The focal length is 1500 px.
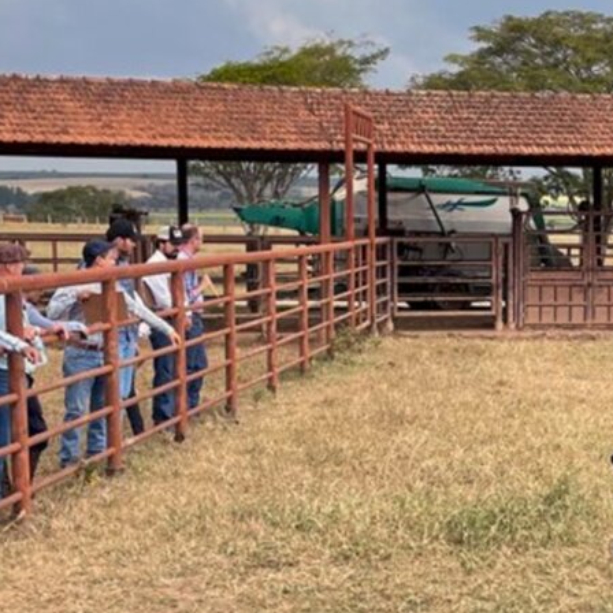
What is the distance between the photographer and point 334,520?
24.3ft

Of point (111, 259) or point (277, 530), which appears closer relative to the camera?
point (277, 530)

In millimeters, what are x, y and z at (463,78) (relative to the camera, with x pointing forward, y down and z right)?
(40296, -6028, 4180)

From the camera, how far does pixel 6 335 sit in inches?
291

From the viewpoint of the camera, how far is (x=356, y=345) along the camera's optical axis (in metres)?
16.3

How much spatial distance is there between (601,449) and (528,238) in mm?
10865

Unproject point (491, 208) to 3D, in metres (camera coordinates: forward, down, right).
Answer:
(23.96, -1.56, 2.96)

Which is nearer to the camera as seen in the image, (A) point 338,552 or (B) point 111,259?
(A) point 338,552

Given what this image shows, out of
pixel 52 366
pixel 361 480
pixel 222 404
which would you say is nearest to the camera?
pixel 361 480

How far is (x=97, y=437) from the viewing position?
9.09 meters

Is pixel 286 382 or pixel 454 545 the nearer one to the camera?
pixel 454 545

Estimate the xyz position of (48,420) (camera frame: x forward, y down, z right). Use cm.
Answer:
(1169, 89, -198)

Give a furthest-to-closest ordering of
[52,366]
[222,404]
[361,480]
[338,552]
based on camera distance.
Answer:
1. [52,366]
2. [222,404]
3. [361,480]
4. [338,552]

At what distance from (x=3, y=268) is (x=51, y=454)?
1780mm

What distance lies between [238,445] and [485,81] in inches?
1225

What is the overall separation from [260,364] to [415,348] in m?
2.34

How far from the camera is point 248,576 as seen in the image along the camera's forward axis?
6.51 meters

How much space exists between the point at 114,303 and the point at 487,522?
300cm

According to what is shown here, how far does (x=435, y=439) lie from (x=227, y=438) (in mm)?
1431

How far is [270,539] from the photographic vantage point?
7.10 meters

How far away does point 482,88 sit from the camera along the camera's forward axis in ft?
131

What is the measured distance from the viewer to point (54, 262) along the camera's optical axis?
2015cm

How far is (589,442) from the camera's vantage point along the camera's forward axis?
979 centimetres
